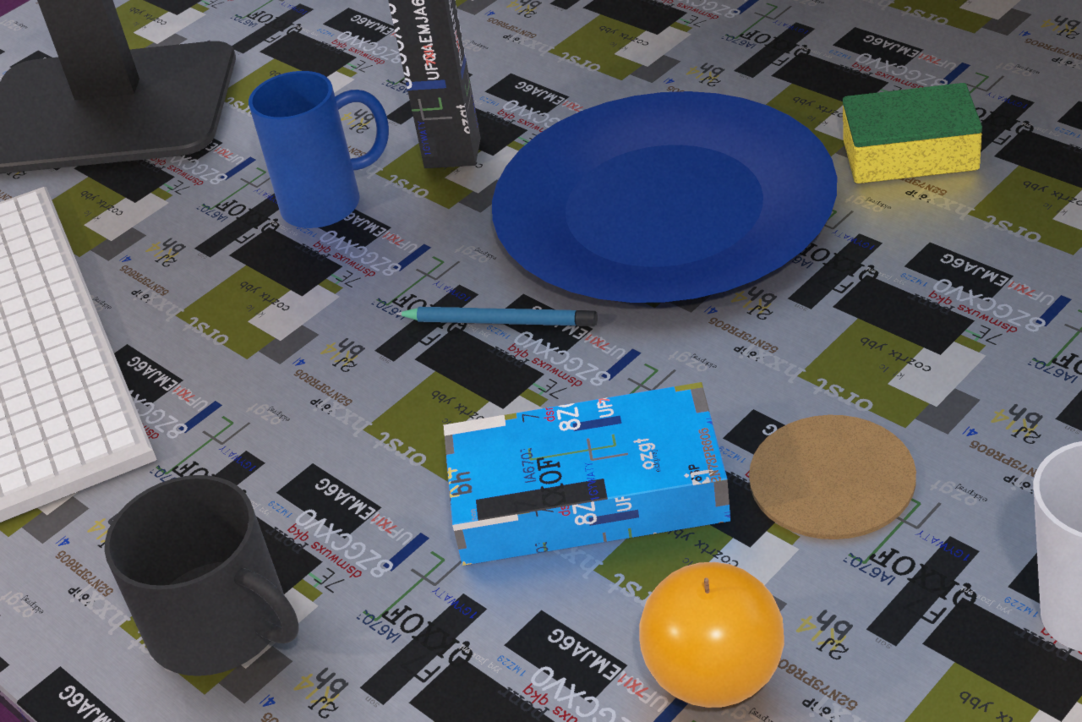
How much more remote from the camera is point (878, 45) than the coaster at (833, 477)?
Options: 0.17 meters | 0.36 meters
0.36 meters
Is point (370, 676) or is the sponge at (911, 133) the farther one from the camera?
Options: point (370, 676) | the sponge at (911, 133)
the sponge at (911, 133)
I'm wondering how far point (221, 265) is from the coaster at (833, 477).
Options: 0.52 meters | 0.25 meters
0.52 meters
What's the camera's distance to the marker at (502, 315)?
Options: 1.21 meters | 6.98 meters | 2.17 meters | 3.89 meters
1.21 meters
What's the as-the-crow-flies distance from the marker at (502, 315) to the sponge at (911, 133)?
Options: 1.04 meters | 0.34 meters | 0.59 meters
0.34 meters
